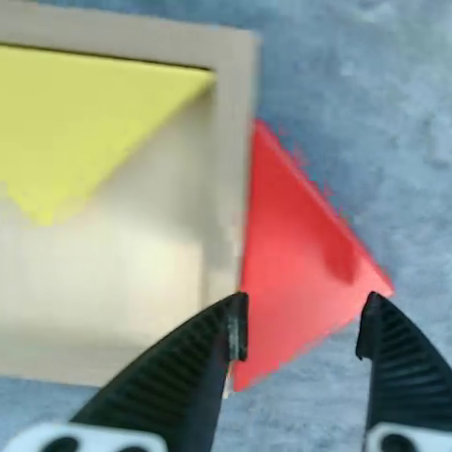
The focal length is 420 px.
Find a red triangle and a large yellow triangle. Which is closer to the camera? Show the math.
Red triangle: pixel (311, 277), depth ≈ 13.7 cm
Large yellow triangle: pixel (53, 120), depth ≈ 11.4 cm
Comparison: 11.4 < 13.7
Closer to the camera: large yellow triangle
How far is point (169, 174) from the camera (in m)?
0.129
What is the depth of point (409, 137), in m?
0.124
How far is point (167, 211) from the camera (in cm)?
13.4
